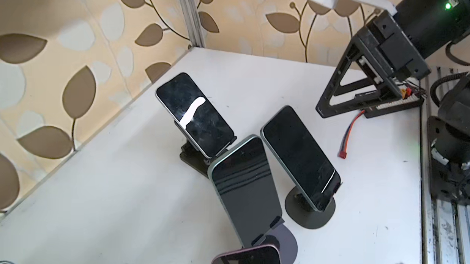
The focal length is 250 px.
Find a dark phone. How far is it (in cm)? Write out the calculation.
Position in the image: (292, 143)
Endpoints: (273, 117), (330, 199)
Size in the image = √((330 - 273)² + (199 - 117)²) = 100 px
True size ≈ 14.5 cm
Depth = focal length · true size / size in the image = 250 · 14.5 / 100 = 36.2 cm
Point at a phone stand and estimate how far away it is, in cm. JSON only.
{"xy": [309, 218], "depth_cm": 42.1}
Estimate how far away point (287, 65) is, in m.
0.748
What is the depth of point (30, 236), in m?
0.440
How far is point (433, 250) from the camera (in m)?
0.373
